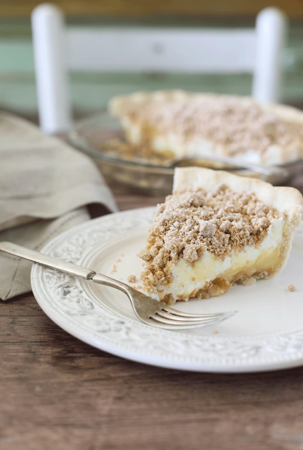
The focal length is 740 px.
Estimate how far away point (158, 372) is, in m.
0.51
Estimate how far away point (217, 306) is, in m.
0.57
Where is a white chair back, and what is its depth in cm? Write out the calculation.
Position in the image: (150, 56)
Endpoints: (35, 61), (281, 48)
Apparent size = √((281 − 35)² + (61 − 48)²) = 246 px
Physical size ≈ 39.0 cm
Distance from the camera = focal length × physical size / apparent size = 740 × 39.0 / 246 = 117.3 cm
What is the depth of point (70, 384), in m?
0.49
